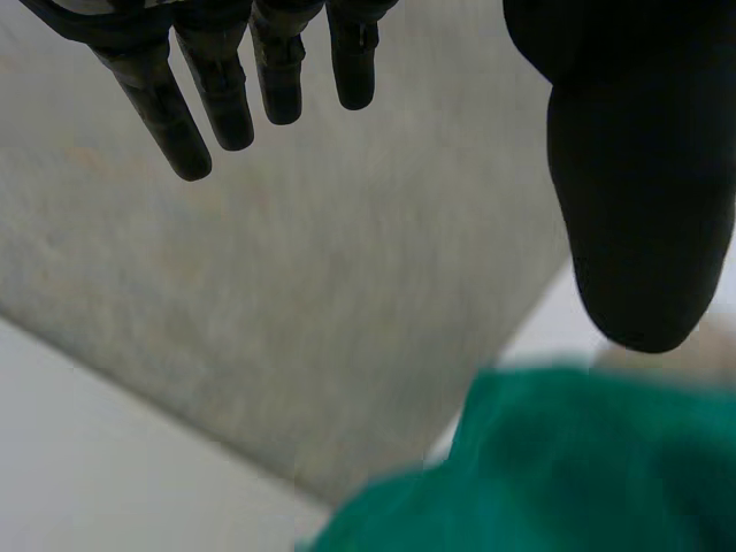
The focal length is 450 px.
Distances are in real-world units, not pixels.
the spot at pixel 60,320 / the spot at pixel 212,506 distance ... 30 centimeters.
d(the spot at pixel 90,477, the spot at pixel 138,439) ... 6 centimeters.
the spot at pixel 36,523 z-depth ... 43 centimeters.
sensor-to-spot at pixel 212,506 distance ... 52 centimeters.
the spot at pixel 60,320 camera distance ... 56 centimeters.
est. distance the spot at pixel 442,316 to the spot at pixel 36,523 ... 49 centimeters.
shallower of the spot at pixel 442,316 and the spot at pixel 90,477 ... The spot at pixel 90,477.
